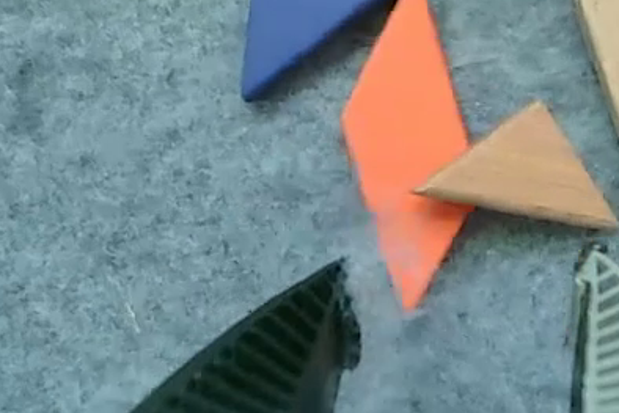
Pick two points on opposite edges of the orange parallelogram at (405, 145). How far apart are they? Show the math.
Physical size ≈ 2.5 cm
Edges: (352, 161), (465, 128)
Apparent size = √((465 − 352)² + (161 − 128)²) = 118 px
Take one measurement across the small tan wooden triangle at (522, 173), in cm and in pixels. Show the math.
Physical size ≈ 2.4 cm
Edges: (514, 215), (536, 102)
Apparent size = √((536 − 514)² + (215 − 102)²) = 115 px
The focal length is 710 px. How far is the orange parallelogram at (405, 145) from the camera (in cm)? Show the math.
Distance from the camera = focal length × physical size / apparent size = 710 × 2.5 / 118 = 15.0 cm
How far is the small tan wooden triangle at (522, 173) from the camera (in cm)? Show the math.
Distance from the camera = focal length × physical size / apparent size = 710 × 2.4 / 115 = 14.8 cm
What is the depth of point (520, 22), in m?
0.15
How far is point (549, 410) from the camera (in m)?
0.16
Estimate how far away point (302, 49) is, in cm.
15.1
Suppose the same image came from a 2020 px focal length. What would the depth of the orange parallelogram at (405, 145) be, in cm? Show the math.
Distance from the camera = focal length × physical size / apparent size = 2020 × 2.5 / 118 = 42.8 cm
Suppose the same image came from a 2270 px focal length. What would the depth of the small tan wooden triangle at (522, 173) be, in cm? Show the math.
Distance from the camera = focal length × physical size / apparent size = 2270 × 2.4 / 115 = 47.4 cm
